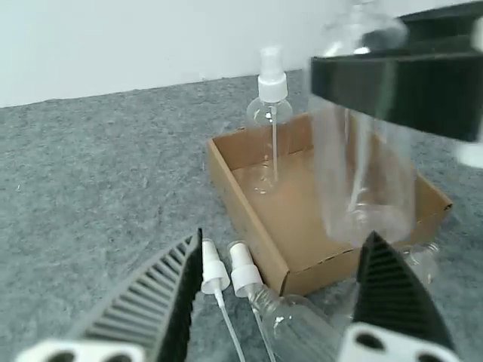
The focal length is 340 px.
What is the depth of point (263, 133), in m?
0.301
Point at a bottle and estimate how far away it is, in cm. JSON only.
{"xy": [269, 113], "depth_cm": 28.7}
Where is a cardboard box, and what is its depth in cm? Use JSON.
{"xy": [297, 259], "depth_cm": 29.7}
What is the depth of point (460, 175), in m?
0.369
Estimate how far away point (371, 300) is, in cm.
8.8
